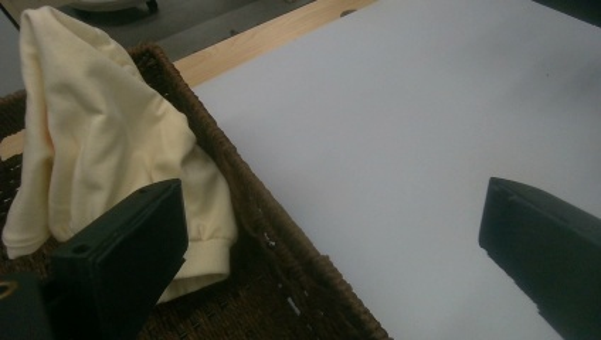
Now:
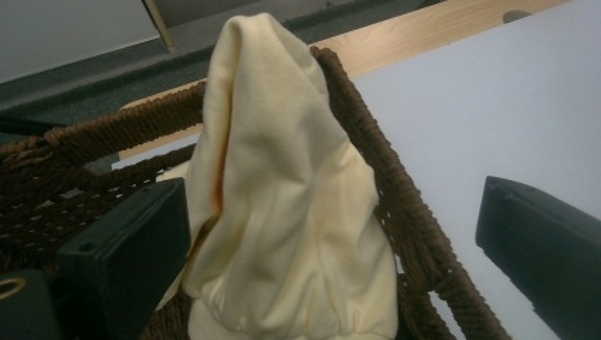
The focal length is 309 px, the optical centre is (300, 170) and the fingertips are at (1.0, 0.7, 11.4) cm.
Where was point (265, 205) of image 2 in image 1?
[85, 136]
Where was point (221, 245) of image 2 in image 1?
[62, 177]
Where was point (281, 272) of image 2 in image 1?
[106, 182]
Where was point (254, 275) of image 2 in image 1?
[88, 189]
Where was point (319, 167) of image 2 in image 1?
[140, 116]
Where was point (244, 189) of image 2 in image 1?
[66, 127]
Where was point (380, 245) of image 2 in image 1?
[211, 173]
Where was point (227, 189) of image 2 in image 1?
[52, 129]
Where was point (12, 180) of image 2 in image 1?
out of view
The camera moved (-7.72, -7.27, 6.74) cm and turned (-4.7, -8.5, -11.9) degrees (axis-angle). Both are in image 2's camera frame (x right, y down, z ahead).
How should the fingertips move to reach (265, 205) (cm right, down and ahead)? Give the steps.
Match in image 1: (85, 136)
Lens distortion: small
Without the rotation = (85, 136) rotated by (4.7, 8.5, 11.9) degrees = (157, 78)
Shift in y = 78 - 205 = -127 px
Pixels from centre = 78 - 170 = -92 px
Depth = (focal length * move down - pixels from centre * move ahead) / shift = (309 * (-7.27) - (-92) * 6.74) / (-127) = (-2246.43 - (-620.08)) / (-127) = -1626.35 / (-127) = 12.8 cm
Right of the camera = (x - centre x) * depth / focal length = (265 - 300) * 12.8 / 309 = -1.4 cm
Down from the camera = (y - centre y) * depth / focal length = (205 - 170) * 12.8 / 309 = 1.4 cm
Offset = (right, down, depth) - fingertips = (-1.4, 1.4, 12.8) - (1.0, 0.7, 11.4) = (-2.4, 0.7, 1.4) cm
Would the fingertips close on that exact spot? maybe
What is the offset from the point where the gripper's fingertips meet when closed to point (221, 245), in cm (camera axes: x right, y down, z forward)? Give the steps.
Match in image 1: (62, 177)
Lens distortion: small
Without the rotation = (62, 177) rotated by (4.7, 8.5, 11.9) degrees = (132, 112)
Shift in y = 112 - 245 = -133 px
Pixels from centre = 112 - 170 = -58 px
Depth = (focal length * move down - pixels from centre * move ahead) / shift = (309 * (-7.27) - (-58) * 6.74) / (-133) = (-2246.43 - (-390.92)) / (-133) = -1855.51 / (-133) = 14.0 cm
Right of the camera = (x - centre x) * depth / focal length = (221 - 300) * 14.0 / 309 = -3.6 cm
Down from the camera = (y - centre y) * depth / focal length = (245 - 170) * 14.0 / 309 = 3.4 cm
Offset = (right, down, depth) - fingertips = (-3.6, 3.4, 14.0) - (1.0, 0.7, 11.4) = (-4.6, 2.7, 2.6) cm
Would the fingertips close on that exact spot? no
